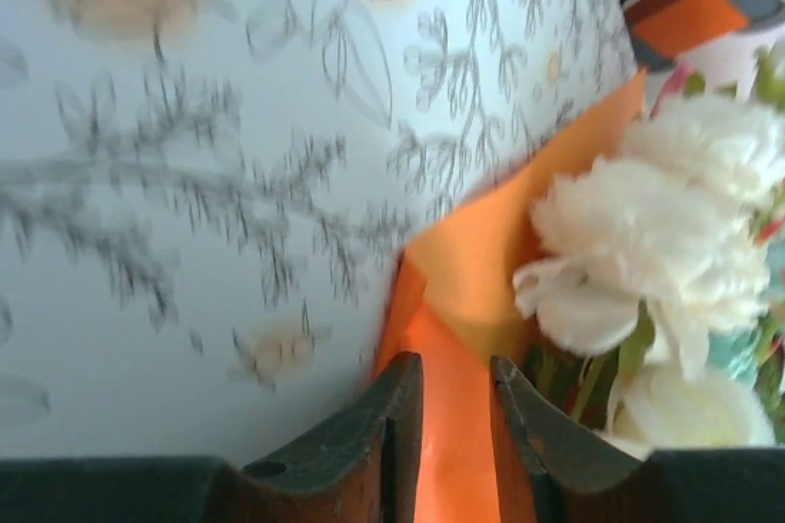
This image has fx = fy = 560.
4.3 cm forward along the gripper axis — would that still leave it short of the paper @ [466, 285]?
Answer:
Nope
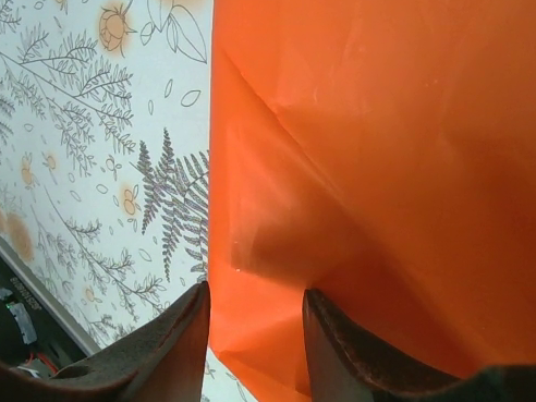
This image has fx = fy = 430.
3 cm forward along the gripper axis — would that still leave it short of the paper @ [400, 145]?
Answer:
Nope
